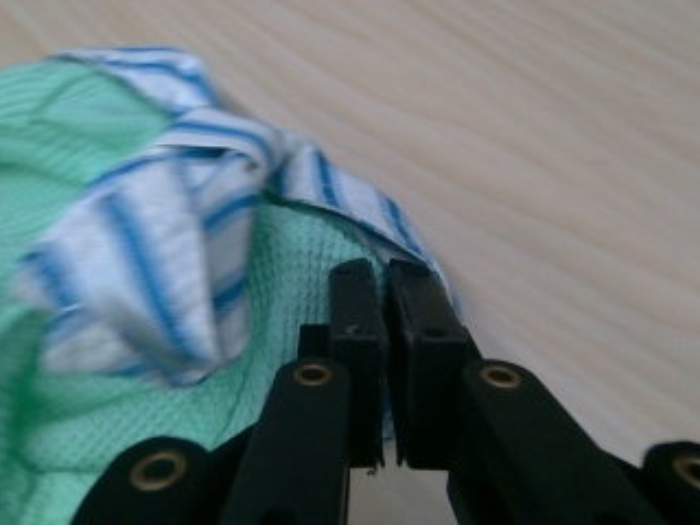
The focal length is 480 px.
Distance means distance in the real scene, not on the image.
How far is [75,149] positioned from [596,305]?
15.1cm

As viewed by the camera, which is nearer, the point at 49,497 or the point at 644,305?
the point at 49,497

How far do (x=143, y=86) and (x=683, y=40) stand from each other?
0.201 metres

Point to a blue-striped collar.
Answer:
(152, 250)

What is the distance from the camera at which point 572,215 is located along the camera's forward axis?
0.503 ft

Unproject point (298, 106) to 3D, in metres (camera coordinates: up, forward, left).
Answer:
(0.053, 0.162, 0.018)

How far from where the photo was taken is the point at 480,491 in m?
0.064

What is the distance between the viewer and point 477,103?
0.554ft

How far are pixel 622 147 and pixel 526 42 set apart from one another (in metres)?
0.054

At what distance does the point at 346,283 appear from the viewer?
9.0 centimetres

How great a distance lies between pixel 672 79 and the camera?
0.181 m

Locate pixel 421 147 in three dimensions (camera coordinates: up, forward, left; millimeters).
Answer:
(38, 159, -23)

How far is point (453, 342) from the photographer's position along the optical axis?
72 mm

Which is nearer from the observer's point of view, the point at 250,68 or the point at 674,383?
the point at 674,383

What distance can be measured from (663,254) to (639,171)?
0.100 feet

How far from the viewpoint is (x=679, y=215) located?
0.157 meters

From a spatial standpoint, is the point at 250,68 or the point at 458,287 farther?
the point at 250,68

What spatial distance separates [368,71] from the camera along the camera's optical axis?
17.1cm
